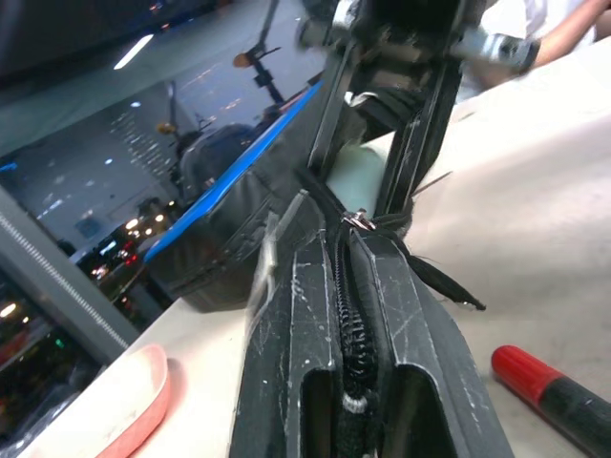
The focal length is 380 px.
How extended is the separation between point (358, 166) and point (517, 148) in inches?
11.38

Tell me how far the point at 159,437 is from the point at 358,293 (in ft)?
0.986

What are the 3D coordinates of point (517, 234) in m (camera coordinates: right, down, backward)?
(0.142, 0.002, -0.253)

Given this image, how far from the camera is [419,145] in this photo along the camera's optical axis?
5.40 inches

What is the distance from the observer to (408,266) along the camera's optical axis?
73mm

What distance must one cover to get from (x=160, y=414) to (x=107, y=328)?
0.528 metres

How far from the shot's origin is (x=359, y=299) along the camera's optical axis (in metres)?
0.072

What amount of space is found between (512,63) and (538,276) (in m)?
0.130

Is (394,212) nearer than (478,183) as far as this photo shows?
Yes

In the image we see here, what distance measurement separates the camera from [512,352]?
17.1 cm

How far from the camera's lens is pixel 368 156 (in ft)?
0.469

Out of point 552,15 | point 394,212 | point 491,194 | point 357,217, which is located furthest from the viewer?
point 552,15

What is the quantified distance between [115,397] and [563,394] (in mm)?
372

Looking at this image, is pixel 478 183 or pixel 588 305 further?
pixel 478 183

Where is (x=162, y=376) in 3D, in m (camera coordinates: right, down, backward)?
(-0.133, 0.134, -0.342)

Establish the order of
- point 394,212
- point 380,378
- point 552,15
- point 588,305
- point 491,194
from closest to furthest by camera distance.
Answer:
point 380,378, point 394,212, point 588,305, point 491,194, point 552,15

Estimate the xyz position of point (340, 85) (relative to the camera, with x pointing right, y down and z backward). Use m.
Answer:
(0.012, -0.054, -0.138)

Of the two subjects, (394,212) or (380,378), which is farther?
(394,212)

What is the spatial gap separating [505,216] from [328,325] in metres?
0.262

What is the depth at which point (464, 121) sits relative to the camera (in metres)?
0.523

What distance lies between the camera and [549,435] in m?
0.144

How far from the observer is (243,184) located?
38.5 cm

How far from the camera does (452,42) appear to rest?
0.442 feet
